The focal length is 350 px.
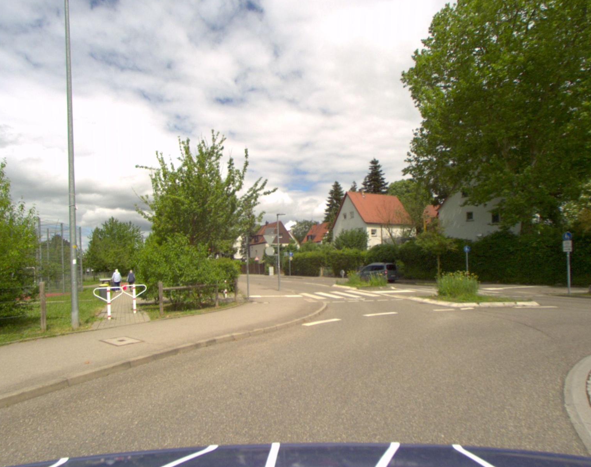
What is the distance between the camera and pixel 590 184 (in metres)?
21.5

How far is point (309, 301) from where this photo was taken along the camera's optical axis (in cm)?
1678

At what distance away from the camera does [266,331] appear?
8629 millimetres

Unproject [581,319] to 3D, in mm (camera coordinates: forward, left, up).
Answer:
(10481, -8237, -2537)

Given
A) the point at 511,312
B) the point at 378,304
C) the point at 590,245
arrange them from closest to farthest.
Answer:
the point at 511,312 < the point at 378,304 < the point at 590,245

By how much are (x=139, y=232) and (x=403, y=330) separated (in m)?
78.6

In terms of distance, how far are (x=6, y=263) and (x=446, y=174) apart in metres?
32.4

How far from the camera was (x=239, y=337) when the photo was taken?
7719 mm

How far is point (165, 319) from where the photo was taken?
10.0 m

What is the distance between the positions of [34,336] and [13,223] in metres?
2.48

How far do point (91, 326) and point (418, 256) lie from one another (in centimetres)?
2776

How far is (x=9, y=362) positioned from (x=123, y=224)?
7874cm

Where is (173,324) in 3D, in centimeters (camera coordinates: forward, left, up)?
(923, 334, -249)

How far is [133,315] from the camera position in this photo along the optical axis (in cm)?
1070

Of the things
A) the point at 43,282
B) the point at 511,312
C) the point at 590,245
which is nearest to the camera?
the point at 43,282

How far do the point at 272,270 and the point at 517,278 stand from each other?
3841cm

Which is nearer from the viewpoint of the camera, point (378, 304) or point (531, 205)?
point (378, 304)

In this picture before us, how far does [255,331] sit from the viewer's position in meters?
8.40

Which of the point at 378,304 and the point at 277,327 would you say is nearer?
the point at 277,327

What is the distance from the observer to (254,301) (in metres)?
17.0

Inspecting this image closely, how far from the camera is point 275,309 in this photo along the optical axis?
12825mm

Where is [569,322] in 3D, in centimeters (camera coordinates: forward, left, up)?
(999, -752, -248)

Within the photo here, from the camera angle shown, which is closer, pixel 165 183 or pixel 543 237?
pixel 165 183
